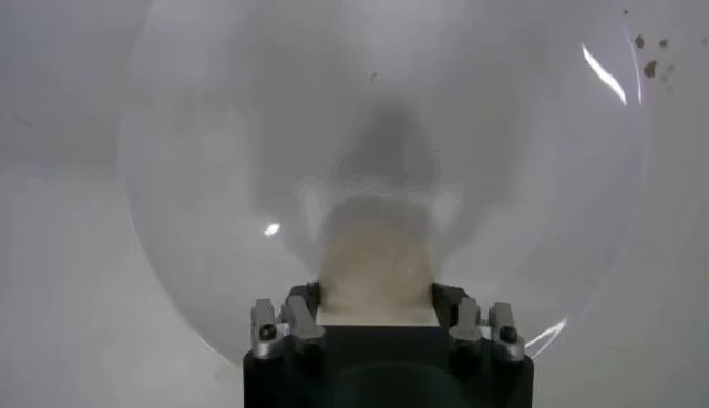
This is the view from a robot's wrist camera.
viewer distance to the surface at x=52, y=99	0.217 metres
the soft bun at pixel x=374, y=274 camera distance	0.222 metres
sensor-to-surface at x=44, y=151 distance	0.221 metres
the surface at x=331, y=19 camera depth	0.221 metres
the surface at x=478, y=369 depth from viewpoint	0.139 metres
depth to the surface at x=290, y=371	0.135 metres
